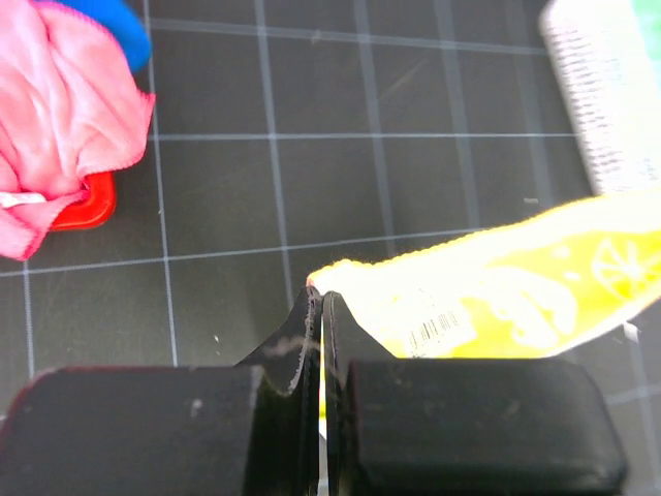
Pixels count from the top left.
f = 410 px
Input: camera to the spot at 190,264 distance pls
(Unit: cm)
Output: 35.5 centimeters
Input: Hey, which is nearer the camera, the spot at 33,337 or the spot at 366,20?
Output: The spot at 33,337
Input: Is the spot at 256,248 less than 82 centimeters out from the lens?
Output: Yes
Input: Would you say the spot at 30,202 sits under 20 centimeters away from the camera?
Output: No
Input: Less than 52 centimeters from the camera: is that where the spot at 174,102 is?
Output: Yes
